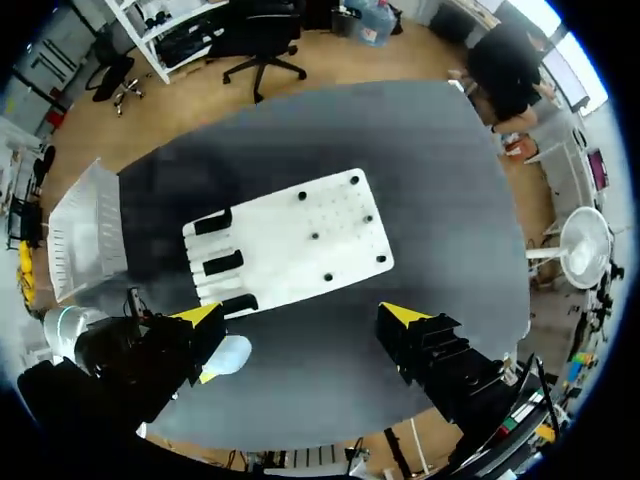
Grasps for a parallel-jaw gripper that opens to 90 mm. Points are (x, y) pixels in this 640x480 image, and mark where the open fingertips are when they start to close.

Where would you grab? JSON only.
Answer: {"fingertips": [[214, 210], [221, 237]]}

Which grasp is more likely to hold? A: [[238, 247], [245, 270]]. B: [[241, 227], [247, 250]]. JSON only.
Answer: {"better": "A", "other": "finger_hits_object"}

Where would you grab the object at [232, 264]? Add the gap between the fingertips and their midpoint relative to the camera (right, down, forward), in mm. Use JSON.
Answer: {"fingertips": [[224, 249], [231, 277]], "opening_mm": 41, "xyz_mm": [-114, 44, 285]}

